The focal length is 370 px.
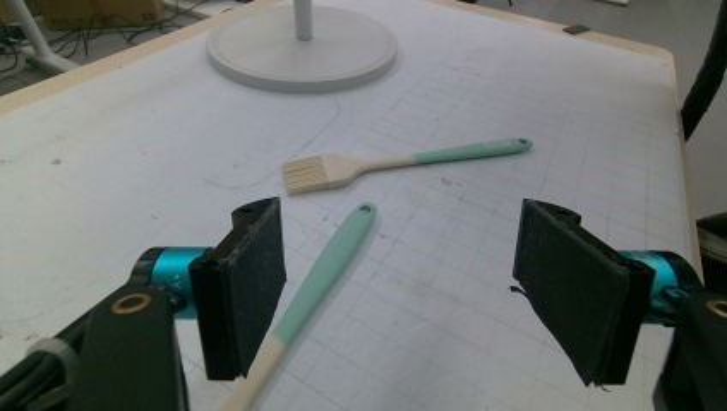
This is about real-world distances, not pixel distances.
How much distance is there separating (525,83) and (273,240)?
38.4 cm

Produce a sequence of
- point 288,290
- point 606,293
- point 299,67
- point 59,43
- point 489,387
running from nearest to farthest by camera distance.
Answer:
point 606,293, point 489,387, point 288,290, point 299,67, point 59,43

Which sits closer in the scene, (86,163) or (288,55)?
(86,163)

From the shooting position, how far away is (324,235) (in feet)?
0.765

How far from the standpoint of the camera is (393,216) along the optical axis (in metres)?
0.248

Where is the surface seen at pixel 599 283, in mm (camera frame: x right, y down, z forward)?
(47, 16, 73)

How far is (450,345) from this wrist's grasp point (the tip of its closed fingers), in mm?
104

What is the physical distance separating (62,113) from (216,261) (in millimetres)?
337

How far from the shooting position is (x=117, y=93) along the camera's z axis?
33.5 cm

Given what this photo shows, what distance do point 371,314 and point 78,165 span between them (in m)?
0.236

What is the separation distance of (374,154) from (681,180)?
0.806ft

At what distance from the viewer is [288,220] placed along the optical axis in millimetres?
240

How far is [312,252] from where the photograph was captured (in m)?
0.223

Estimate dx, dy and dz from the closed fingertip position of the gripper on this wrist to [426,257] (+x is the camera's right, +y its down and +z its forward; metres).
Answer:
(0.028, 0.025, 0.112)

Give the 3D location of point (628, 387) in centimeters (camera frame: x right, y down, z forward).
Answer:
(12.8, 8.9, 17.8)

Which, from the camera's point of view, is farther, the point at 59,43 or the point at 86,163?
the point at 59,43

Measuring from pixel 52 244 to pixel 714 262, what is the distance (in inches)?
20.63

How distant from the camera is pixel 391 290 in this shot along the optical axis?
0.208 m

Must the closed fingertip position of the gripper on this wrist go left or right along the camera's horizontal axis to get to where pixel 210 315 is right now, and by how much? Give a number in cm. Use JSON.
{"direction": "left", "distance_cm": 3.9}

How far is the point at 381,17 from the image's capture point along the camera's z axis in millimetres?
505

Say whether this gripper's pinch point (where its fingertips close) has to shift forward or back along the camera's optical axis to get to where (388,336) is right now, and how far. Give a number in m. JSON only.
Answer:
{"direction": "forward", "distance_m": 0.075}

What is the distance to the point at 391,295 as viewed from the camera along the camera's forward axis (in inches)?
8.11

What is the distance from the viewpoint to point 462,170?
286mm

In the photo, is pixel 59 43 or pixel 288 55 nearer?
pixel 288 55

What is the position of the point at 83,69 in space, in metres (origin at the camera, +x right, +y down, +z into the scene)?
(-0.276, -0.134, 0.363)

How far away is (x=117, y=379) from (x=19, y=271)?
0.221 m

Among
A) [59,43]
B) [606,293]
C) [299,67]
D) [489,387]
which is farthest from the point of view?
[59,43]
